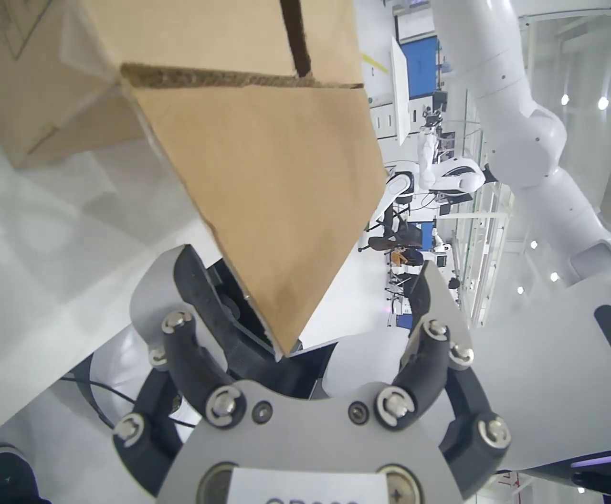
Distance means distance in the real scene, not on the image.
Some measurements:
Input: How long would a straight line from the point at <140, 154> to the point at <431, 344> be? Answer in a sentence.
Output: It comes to 26.7cm.
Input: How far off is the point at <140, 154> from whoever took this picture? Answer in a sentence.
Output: That's 20.4cm.
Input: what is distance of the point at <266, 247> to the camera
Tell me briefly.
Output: 10.4cm.
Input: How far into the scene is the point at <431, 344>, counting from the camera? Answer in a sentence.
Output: I'd estimate 7.5cm.
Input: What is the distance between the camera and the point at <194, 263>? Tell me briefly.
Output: 10.2cm from the camera.
